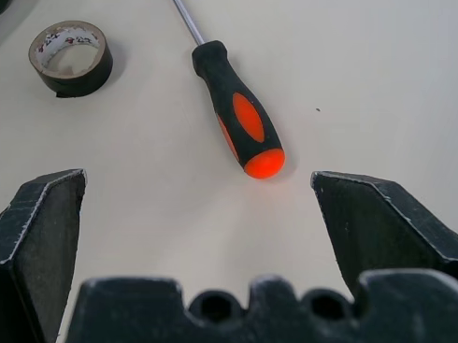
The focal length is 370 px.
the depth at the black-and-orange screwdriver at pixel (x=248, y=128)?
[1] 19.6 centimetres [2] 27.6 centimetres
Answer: 1
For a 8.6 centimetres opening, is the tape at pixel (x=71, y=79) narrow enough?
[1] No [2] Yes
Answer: 2
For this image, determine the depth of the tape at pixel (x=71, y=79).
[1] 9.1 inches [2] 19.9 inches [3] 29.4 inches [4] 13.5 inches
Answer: 1
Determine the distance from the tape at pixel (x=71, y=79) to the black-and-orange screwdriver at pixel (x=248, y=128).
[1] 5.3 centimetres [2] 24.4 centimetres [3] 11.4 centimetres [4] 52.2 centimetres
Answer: 3
